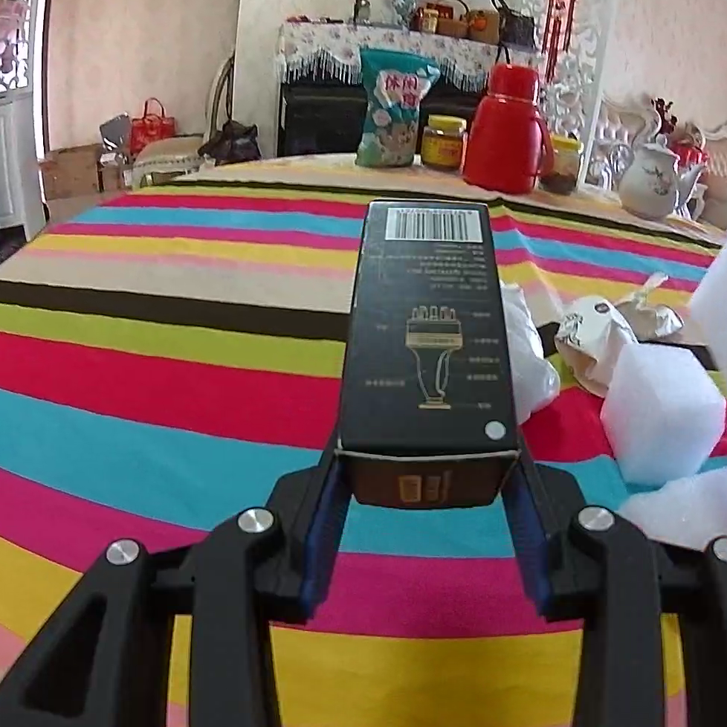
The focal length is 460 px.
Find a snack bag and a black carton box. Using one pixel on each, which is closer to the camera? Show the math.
Snack bag: pixel (398, 79), depth ≈ 74.4 cm
Black carton box: pixel (427, 415), depth ≈ 9.0 cm
Comparison: 9.0 < 74.4
Closer to the camera: black carton box
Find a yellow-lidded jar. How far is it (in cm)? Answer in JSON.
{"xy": [443, 143], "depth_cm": 82.0}
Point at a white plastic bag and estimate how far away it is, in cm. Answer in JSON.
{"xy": [534, 377], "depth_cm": 24.3}
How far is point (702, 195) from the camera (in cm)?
302.8
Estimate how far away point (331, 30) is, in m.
1.95
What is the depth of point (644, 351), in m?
0.25
